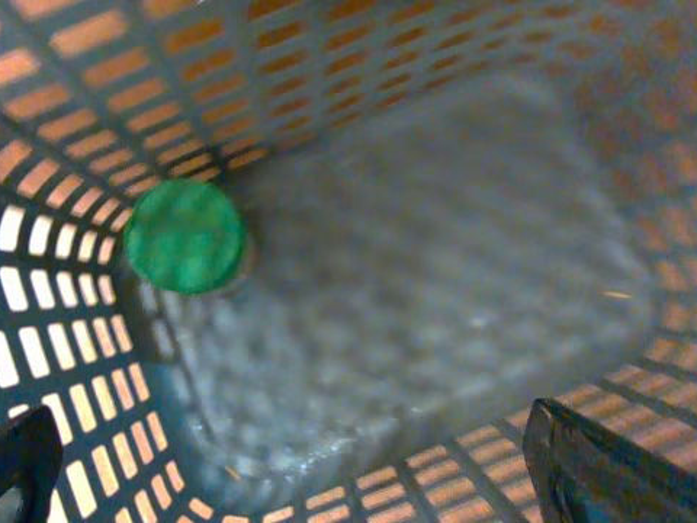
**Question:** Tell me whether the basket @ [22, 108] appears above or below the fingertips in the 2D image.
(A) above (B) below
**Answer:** (A)

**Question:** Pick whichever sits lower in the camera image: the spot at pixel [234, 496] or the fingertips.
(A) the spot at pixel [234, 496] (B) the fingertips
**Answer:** (A)

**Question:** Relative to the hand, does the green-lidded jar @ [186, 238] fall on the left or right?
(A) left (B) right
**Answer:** (A)

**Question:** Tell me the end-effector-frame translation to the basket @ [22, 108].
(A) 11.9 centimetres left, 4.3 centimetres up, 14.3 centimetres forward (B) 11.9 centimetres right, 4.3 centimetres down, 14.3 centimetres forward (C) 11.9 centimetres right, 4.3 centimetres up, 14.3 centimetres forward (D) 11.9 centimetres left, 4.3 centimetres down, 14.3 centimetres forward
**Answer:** (A)

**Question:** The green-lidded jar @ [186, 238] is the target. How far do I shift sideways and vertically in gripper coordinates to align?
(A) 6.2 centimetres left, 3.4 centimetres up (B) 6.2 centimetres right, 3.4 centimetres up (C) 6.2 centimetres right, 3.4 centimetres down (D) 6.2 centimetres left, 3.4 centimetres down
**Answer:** (D)

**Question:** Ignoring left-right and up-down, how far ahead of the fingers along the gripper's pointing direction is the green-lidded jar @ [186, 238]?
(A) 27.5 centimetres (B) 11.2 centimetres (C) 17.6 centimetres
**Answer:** (C)

